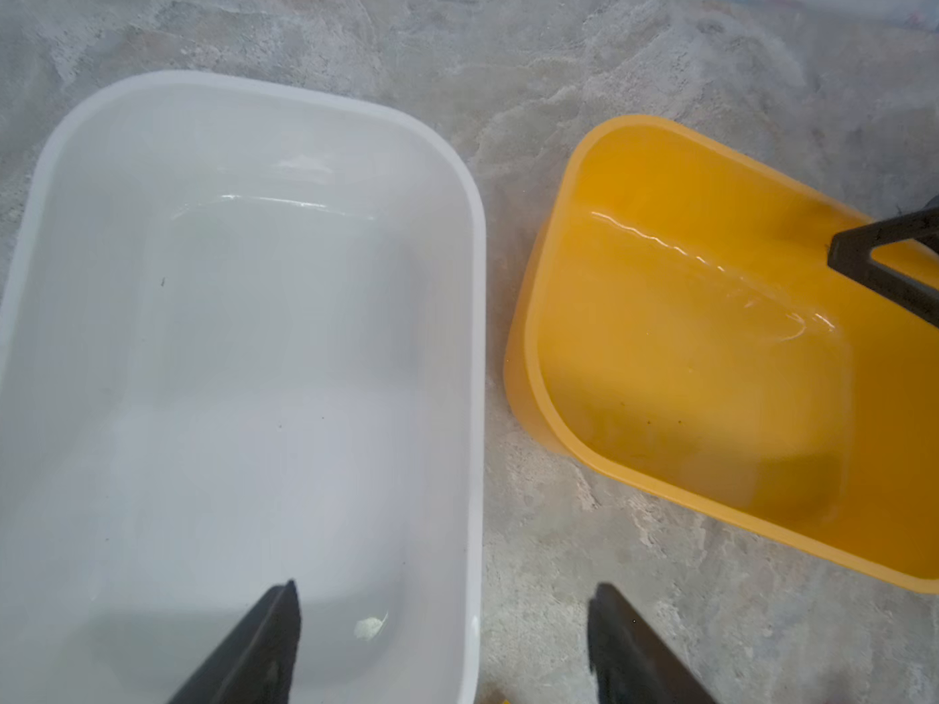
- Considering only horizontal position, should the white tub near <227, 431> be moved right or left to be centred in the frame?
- right
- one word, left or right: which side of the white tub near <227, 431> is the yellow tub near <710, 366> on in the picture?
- right
